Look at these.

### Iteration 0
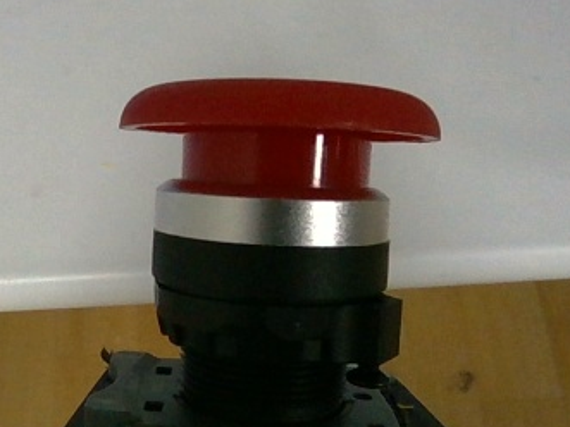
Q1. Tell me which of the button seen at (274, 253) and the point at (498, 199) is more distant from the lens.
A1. The point at (498, 199).

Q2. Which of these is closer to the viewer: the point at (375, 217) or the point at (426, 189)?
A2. The point at (375, 217).

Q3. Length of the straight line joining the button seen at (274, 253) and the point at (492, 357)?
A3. 1035 millimetres.

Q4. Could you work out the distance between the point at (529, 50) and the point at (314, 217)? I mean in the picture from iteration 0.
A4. 263 millimetres.

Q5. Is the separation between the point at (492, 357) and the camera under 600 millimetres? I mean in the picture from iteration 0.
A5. No.


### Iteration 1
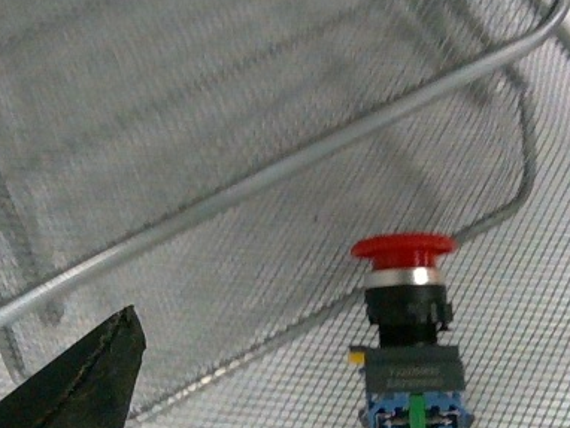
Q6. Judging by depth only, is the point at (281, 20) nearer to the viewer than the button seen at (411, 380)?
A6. No.

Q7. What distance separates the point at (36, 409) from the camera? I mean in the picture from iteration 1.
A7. 78 millimetres.

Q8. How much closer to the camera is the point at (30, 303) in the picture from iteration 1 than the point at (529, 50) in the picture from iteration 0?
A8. 135 millimetres.

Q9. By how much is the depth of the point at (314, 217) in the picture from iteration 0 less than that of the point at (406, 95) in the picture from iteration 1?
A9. 139 millimetres.

